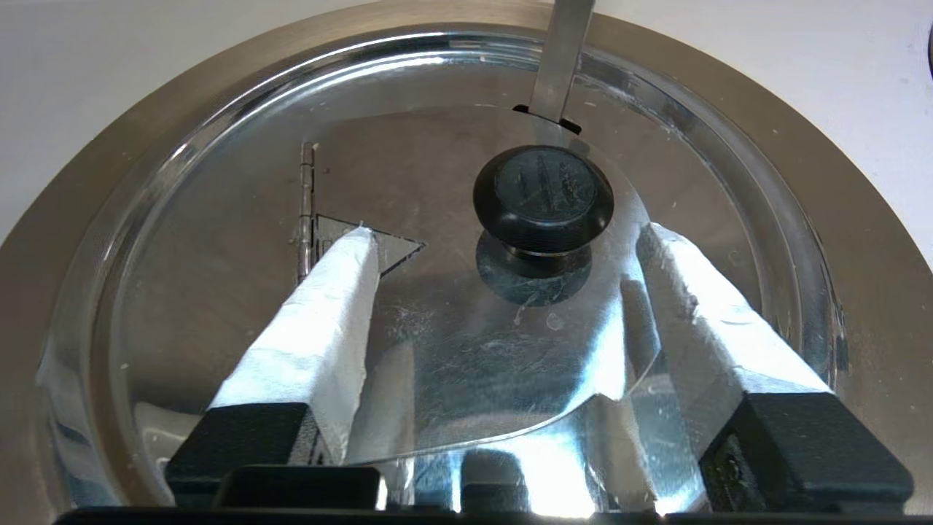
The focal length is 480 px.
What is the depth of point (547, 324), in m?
0.140
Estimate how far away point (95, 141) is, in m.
0.189
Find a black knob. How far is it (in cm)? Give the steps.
Pixel: (542, 192)
Edges: (474, 200), (613, 200)
Span in the image = 613 - 474 = 139 px
Physical span: about 4.2 cm
Distance = focal length * physical span / span in the image = 480 * 4.2 / 139 = 14.5 cm
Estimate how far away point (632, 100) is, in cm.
20.4
